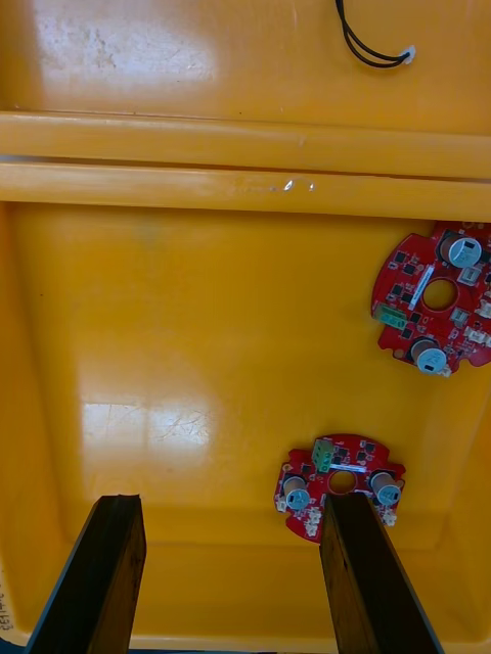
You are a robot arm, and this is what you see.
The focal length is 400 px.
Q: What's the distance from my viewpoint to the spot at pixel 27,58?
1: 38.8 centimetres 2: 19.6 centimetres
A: 2
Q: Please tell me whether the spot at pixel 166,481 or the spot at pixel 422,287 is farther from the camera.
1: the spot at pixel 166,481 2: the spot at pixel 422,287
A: 1
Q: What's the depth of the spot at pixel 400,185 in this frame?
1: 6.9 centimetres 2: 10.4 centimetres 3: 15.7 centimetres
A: 3
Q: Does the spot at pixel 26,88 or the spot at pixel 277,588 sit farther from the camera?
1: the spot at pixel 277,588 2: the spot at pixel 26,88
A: 1
